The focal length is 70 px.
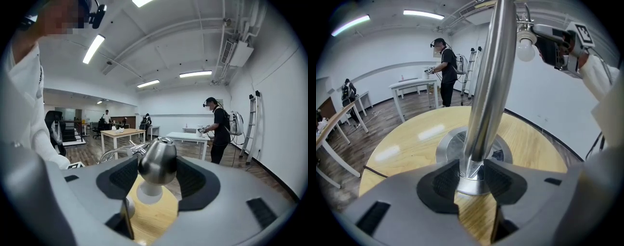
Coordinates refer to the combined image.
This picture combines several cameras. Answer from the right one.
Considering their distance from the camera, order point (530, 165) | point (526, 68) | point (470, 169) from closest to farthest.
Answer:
point (470, 169), point (530, 165), point (526, 68)

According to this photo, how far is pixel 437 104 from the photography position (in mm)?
1465

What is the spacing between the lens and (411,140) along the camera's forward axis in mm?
164

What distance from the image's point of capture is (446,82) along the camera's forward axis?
48.56 inches

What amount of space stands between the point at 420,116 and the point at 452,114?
127 millimetres

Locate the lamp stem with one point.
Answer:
(484, 96)

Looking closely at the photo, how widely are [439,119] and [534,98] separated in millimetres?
2267

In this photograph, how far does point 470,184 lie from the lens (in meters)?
0.090

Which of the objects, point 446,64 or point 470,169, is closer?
point 470,169

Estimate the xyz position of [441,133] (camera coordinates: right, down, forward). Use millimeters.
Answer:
(-84, 27, 202)

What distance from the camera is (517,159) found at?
15.6 cm

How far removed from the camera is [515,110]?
78.42 inches

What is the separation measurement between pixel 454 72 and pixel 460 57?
324 millimetres

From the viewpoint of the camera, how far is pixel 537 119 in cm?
160.4

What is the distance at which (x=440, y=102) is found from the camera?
218.5cm

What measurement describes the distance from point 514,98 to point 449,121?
2.238 meters

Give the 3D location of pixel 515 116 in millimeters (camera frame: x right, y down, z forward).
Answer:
(1382, -233, 2030)

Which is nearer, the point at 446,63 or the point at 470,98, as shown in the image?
the point at 446,63
